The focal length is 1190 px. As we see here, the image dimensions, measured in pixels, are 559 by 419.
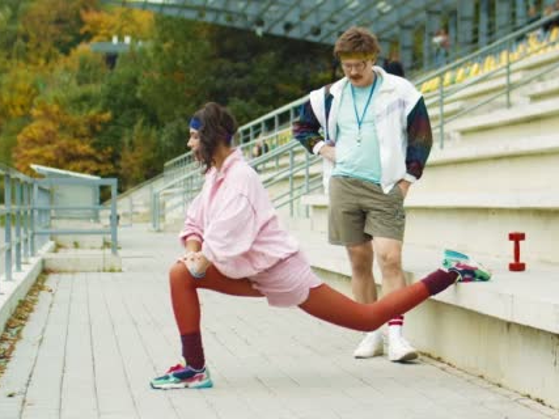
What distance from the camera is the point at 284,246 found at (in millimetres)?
5954

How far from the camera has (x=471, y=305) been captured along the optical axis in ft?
19.7

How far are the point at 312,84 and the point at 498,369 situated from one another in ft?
157

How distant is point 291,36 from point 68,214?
2175cm

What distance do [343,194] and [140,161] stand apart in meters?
55.7

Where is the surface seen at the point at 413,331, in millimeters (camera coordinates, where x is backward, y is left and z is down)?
(-7418, -835, 765)

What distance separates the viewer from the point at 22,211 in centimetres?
1267

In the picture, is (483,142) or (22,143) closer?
(483,142)

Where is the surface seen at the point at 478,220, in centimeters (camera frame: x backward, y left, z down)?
(-851, -143, 8)

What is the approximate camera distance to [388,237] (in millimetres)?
6569

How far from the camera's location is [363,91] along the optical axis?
671cm

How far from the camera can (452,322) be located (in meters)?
6.70

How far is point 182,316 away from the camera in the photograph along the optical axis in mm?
5975

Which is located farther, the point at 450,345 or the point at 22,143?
the point at 22,143

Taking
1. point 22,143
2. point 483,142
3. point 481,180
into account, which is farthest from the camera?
point 22,143

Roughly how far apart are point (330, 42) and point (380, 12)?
15.2 feet

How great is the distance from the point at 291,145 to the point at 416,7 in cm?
2189

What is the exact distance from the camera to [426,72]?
33.0 metres

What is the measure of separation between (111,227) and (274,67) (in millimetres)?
37686

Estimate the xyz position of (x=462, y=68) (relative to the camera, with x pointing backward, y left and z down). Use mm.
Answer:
(-27244, -4212, -3235)

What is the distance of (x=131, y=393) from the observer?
5919 mm

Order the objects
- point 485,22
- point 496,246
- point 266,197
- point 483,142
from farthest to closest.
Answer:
point 485,22 > point 483,142 > point 496,246 > point 266,197
